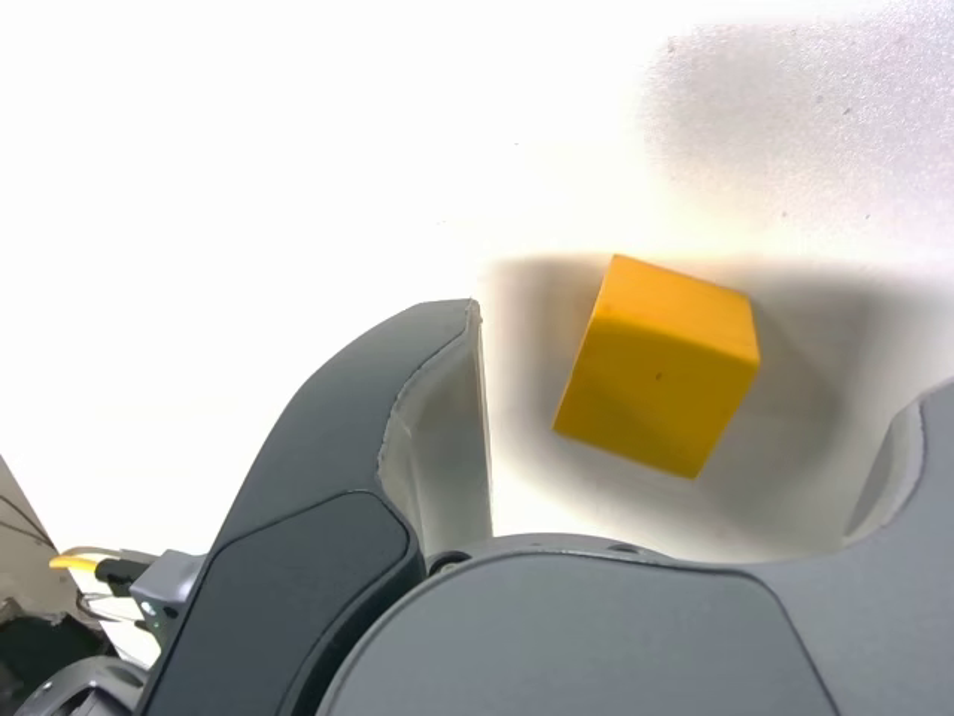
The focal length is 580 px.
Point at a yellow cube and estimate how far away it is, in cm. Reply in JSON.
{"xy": [667, 361], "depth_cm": 14.0}
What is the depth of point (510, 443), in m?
0.219
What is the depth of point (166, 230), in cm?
22.2
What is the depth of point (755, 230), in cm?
15.7
